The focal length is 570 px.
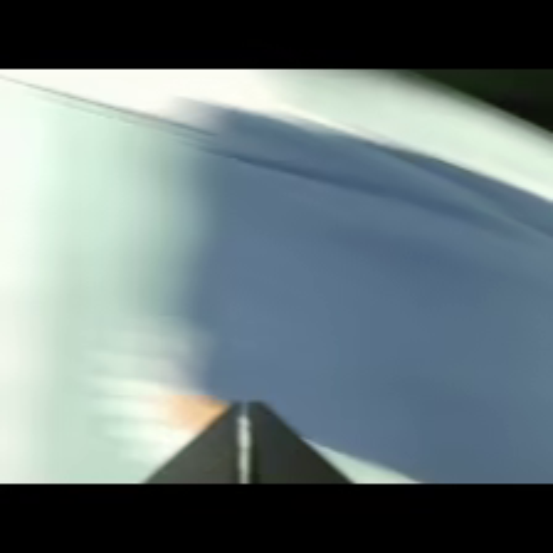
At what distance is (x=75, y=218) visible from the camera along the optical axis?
1.423 feet

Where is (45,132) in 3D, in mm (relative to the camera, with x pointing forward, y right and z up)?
(437, -150, 135)

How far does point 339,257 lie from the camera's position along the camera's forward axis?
0.390 meters

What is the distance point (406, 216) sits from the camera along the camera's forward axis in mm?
374

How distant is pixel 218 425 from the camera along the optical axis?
0.556 feet

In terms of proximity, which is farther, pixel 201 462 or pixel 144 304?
pixel 144 304

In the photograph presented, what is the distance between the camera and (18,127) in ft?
1.453

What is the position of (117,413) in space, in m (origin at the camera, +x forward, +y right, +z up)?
(0.461, -0.100, -0.087)

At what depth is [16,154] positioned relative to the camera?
433 mm

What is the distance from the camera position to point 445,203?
14.39 inches

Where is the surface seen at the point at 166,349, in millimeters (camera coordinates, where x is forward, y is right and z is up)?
(436, -57, -33)

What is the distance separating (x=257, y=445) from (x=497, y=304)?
0.873 feet

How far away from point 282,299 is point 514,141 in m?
0.178

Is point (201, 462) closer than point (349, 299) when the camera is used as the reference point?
Yes

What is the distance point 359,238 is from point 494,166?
9.3 cm

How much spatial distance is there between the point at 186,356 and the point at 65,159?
179 millimetres

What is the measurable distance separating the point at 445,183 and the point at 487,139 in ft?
0.115

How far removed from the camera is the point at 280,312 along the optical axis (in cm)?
40.8

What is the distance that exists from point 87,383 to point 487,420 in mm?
303

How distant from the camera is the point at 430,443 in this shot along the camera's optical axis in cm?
39.1
